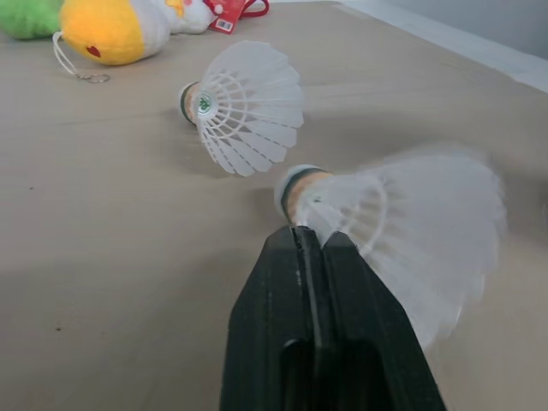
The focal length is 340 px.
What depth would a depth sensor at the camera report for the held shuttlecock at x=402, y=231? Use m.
0.115 meters, roughly.
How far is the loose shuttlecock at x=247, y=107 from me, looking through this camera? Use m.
Maybe 0.176 meters.
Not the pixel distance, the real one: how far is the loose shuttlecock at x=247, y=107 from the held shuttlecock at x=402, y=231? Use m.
~0.103 meters
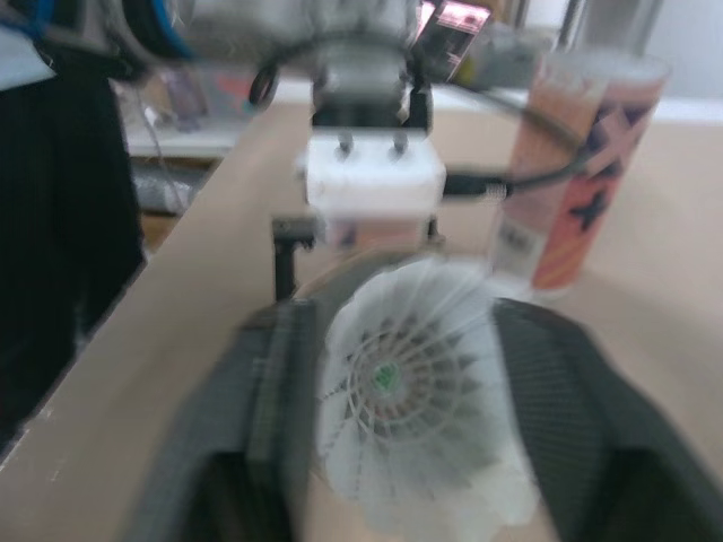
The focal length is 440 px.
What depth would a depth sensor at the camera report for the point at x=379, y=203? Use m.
0.159 meters, roughly.
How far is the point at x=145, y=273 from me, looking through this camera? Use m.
Maybe 0.310 meters.
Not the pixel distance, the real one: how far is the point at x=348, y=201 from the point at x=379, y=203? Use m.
~0.011 meters
